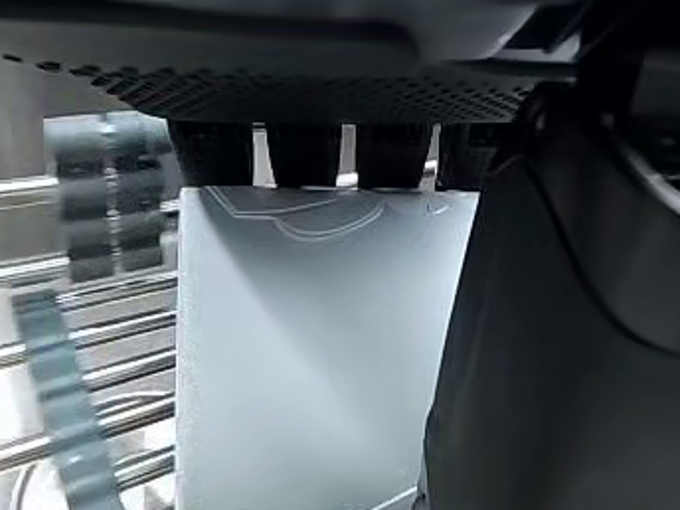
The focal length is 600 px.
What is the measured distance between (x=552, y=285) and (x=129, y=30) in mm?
48

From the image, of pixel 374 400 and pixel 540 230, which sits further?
pixel 374 400

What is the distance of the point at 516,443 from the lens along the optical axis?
6.5 cm

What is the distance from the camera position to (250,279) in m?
0.117

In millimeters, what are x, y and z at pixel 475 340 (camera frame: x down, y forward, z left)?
(10, 69, -16)

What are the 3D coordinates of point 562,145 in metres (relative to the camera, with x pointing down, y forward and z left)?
(-0.010, 0.055, -0.021)

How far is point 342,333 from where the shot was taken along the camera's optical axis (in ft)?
0.387

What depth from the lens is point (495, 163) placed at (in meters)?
0.066

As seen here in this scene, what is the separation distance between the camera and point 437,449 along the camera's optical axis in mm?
79

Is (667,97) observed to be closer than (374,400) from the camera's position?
Yes

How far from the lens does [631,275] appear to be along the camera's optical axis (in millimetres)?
52

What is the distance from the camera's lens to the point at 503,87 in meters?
0.073

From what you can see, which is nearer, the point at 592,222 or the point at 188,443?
the point at 592,222

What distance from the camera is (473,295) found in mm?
70

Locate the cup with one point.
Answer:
(299, 358)

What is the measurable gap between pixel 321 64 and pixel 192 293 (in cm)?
6.6

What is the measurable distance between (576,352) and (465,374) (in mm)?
17

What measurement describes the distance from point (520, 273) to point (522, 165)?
0.036 feet
